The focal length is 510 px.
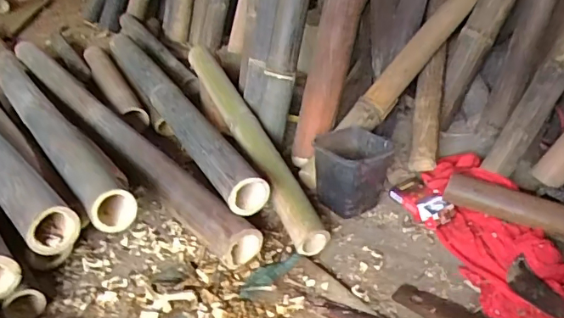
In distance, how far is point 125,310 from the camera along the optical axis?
0.73 metres

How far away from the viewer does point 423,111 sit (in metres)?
1.01

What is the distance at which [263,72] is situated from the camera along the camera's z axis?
3.396ft

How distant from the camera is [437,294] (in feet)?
2.38

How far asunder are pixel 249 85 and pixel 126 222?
435 millimetres

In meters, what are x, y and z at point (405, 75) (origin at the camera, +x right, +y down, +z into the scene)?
(0.253, -0.172, 1.037)

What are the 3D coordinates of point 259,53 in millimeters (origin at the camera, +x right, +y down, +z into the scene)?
(-48, -227, 1090)

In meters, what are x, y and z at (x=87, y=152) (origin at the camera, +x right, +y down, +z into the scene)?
(-0.334, -0.012, 0.872)

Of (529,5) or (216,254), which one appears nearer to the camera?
(216,254)

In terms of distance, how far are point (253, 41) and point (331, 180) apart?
0.41m

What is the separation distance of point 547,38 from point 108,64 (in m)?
1.09

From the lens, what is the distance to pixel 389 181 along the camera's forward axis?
0.98 m

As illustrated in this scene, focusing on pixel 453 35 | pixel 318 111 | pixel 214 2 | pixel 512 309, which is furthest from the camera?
pixel 214 2

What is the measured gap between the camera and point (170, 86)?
3.708 ft

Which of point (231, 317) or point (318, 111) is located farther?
point (318, 111)

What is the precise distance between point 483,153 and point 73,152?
77.8 cm

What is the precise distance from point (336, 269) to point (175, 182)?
30.9 centimetres

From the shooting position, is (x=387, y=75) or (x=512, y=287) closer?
(x=512, y=287)

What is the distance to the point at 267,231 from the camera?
872mm

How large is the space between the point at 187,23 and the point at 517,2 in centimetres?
101.7

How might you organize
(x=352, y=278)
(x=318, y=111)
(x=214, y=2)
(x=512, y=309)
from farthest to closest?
(x=214, y=2), (x=318, y=111), (x=352, y=278), (x=512, y=309)

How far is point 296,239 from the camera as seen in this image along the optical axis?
803mm

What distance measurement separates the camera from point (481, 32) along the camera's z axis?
40.68 inches
